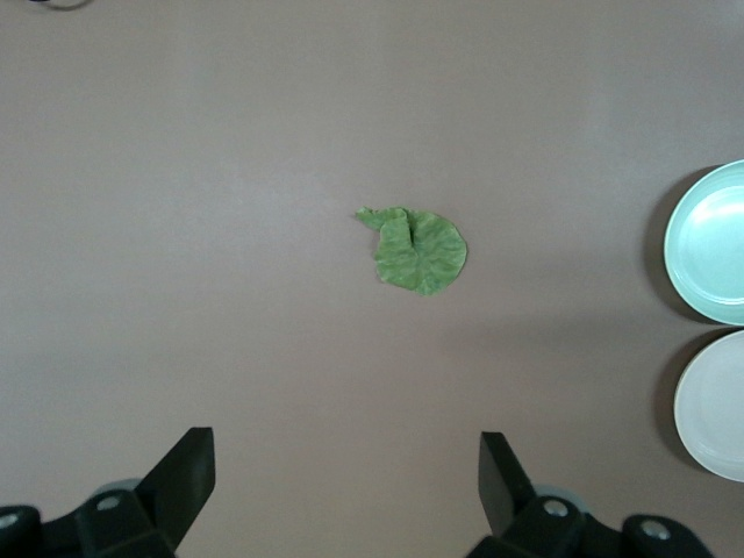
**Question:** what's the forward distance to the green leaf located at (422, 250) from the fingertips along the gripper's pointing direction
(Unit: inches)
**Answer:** Estimated 16.4 in.

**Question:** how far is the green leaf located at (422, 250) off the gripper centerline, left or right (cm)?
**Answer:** 6.9 cm to the right.

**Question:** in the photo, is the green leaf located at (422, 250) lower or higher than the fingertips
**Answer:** In the photo, the green leaf located at (422, 250) appears higher than the fingertips.

